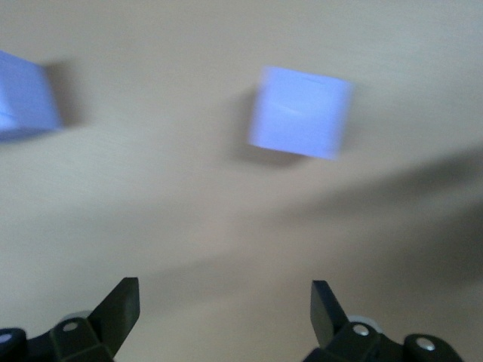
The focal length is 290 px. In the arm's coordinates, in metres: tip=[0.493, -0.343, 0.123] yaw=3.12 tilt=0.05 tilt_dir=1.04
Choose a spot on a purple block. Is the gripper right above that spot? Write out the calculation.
Purple block: pixel (300, 107)
Spot straight below the gripper: (236, 229)
Gap right in the image ~ 0.052 m
Gap up in the image ~ 0.111 m
Image right, in the arm's axes = (cos(yaw), sin(yaw)) = (cos(3.12), sin(3.12)) = (-1.000, 0.022)
Image up, in the arm's axes = (-sin(yaw), cos(yaw)) = (-0.022, -1.000)
Move = gap right * image right + gap up * image up = 0.052 * (-1.000, 0.022) + 0.111 * (-0.022, -1.000) = (-0.054, -0.110) m
Goal = tip + move = (0.493, -0.343) + (-0.054, -0.110) = (0.439, -0.453) m
Length of the move = sqrt((-0.054)**2 + (-0.110)**2) = 0.123 m
Lined up (within 0.02 m)? 0.123 >= 0.02, so no
